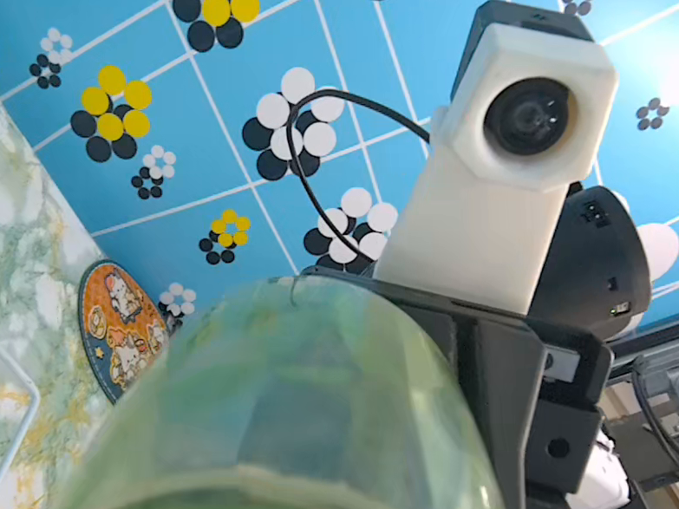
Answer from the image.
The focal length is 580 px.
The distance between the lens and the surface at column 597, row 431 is 19.8cm.
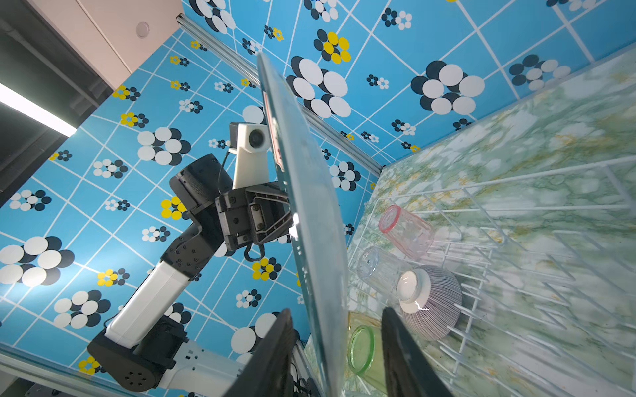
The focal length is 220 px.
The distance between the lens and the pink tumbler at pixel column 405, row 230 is 44.6cm.
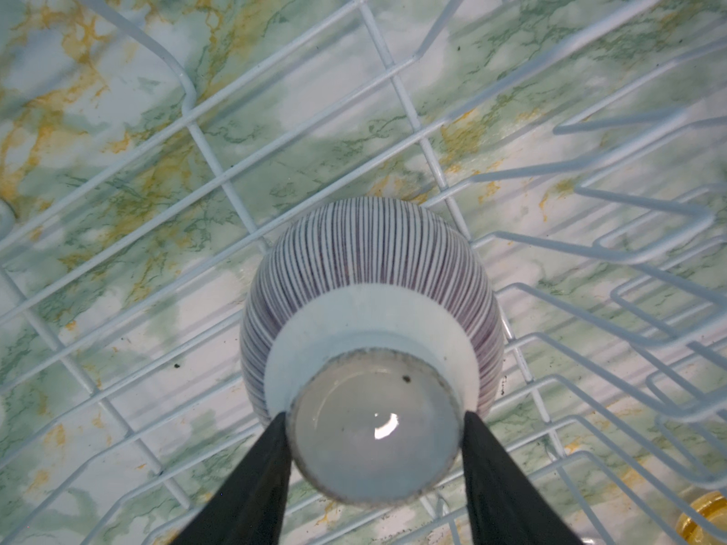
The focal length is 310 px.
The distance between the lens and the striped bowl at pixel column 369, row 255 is 9.8cm.
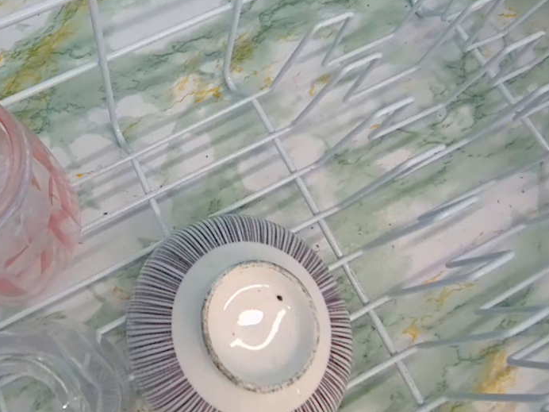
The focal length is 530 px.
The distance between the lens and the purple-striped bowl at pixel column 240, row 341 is 23.0cm.
